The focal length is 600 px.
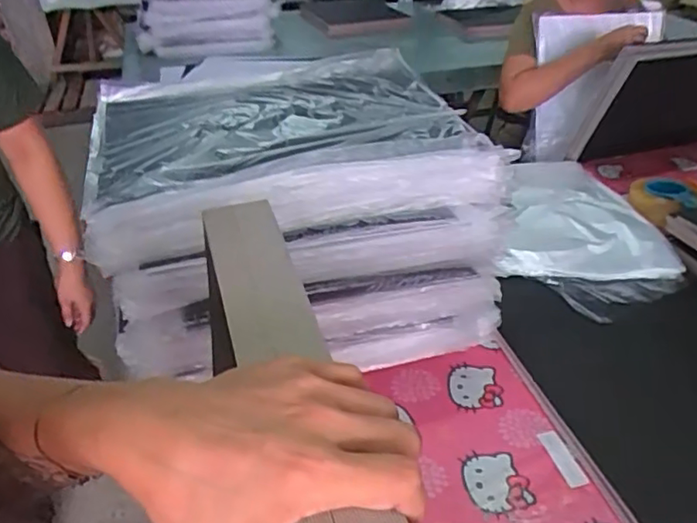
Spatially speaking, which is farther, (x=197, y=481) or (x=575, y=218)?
(x=575, y=218)

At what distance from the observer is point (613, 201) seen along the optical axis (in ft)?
4.134

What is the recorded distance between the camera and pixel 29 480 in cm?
33.2

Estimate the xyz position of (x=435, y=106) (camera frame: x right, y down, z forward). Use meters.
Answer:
(0.135, -0.242, 0.940)

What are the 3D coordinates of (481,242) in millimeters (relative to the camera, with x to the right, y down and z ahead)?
(166, -24, 752)

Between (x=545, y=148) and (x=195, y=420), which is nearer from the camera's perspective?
(x=195, y=420)

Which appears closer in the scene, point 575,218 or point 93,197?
point 93,197

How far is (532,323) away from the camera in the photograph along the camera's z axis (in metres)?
0.974

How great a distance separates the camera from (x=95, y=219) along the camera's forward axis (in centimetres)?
65.4

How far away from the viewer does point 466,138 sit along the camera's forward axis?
789mm

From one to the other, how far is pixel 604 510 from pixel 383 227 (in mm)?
407

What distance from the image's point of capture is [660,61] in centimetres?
140.8

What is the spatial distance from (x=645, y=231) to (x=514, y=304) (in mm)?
327

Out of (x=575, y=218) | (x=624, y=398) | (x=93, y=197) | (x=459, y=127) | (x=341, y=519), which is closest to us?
(x=341, y=519)

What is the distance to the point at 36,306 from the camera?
1.220m

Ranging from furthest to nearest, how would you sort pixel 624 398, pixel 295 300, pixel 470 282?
pixel 624 398 → pixel 470 282 → pixel 295 300

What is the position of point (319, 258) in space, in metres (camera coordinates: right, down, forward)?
(-0.034, -0.004, 0.706)

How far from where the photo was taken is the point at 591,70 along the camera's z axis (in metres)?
1.626

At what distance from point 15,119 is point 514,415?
3.253 feet

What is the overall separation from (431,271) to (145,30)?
208.9cm

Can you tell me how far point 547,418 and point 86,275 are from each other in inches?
35.85

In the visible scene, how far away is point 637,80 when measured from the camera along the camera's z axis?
1466 millimetres

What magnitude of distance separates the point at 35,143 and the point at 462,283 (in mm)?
836
